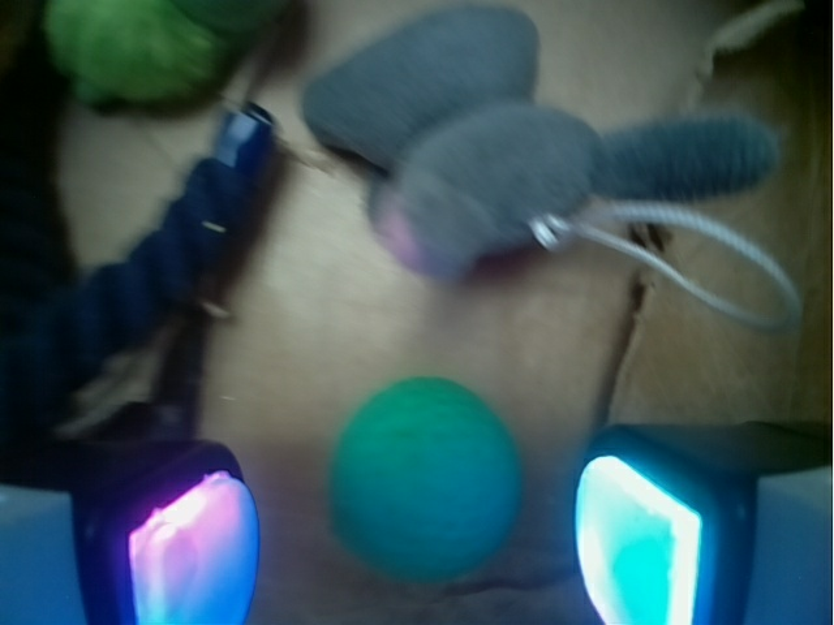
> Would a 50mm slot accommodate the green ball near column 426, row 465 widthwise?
Yep.
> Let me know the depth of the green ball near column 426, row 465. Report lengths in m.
Around 0.076m.
